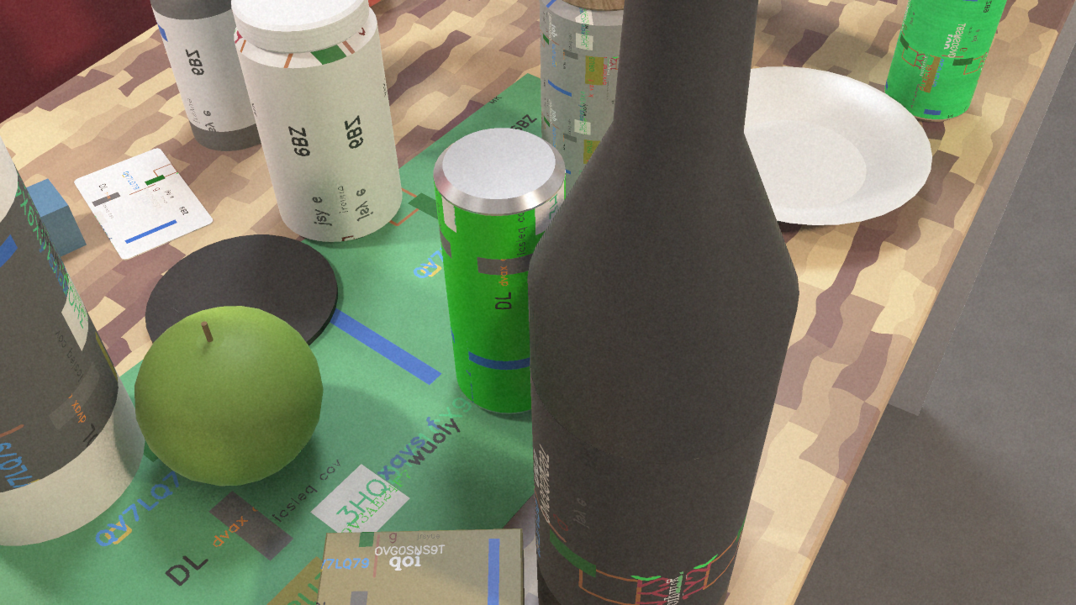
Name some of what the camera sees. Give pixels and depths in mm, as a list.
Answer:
- can (493, 255): 406 mm
- jar (321, 113): 501 mm

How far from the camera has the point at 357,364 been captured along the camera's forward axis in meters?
0.509

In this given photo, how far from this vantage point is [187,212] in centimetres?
59.0

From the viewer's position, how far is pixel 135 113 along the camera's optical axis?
65.9 cm

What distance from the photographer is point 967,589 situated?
1240 millimetres

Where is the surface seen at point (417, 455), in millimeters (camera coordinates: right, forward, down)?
(-56, 471, 71)

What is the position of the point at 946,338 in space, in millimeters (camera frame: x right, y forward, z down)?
(524, 1306, 46)

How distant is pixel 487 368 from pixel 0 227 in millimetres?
203

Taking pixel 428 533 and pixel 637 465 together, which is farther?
pixel 428 533

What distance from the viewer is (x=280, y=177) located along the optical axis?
54.0cm

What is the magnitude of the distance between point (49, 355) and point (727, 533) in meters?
0.263

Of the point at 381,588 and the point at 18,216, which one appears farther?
the point at 381,588

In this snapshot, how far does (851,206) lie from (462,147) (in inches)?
10.28

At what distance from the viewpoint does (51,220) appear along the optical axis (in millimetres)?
551

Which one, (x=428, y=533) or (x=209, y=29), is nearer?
(x=428, y=533)

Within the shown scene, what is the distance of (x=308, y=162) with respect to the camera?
1.715 ft

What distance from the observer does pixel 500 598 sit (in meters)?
0.390

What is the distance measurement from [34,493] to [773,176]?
419 mm
